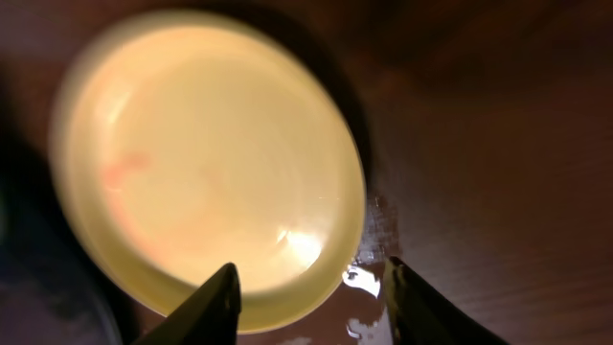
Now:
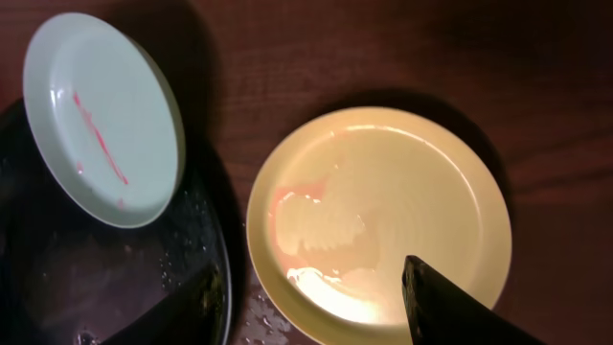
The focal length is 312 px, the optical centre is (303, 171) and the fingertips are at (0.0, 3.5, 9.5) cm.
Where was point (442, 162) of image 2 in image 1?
[250, 68]
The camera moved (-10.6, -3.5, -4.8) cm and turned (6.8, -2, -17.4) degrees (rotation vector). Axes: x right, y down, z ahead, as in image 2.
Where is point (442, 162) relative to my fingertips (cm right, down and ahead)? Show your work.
Same point in image 1: (250, 68)
Lens distortion: small
Without the rotation = (250, 68) rotated by (-6.8, 2, 17.4) degrees = (289, 98)
Shift in x = 289 - 442 = -153 px
Pixels from centre = 289 - 303 = -14 px
Depth = (focal length · move right - pixels from centre · move ahead) / shift = (312 · (-10.6) - (-14) · (-4.8)) / (-153) = (-3307.2 - 67.2) / (-153) = -3374.4 / (-153) = 22.1 cm
Right of the camera = (x - centre x) · depth / focal length = (442 - 303) · 22.1 / 312 = 9.8 cm
Down from the camera = (y - centre y) · depth / focal length = (162 - 171) · 22.1 / 312 = -0.6 cm
From the fingertips = (right, down, depth) - fingertips = (9.8, -0.6, 22.1) - (0.0, 3.5, 9.5) = (9.8, -4.1, 12.6) cm
Would the fingertips close on that exact spot? no
